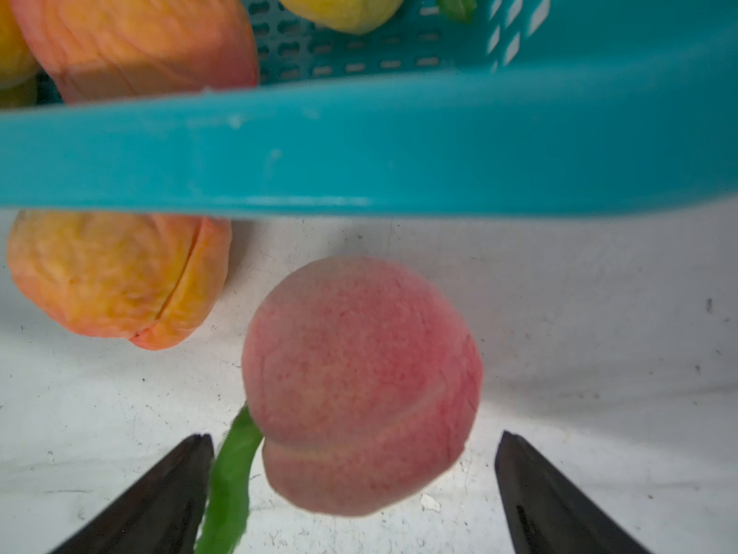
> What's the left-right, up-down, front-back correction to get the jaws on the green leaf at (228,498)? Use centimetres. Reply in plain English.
The move is 3.6 centimetres to the left, 0.3 centimetres down and 1.1 centimetres back.
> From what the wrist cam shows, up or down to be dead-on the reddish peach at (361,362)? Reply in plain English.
It's up.
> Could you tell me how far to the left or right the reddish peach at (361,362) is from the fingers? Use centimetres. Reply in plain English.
Close to 0.1 centimetres to the right.
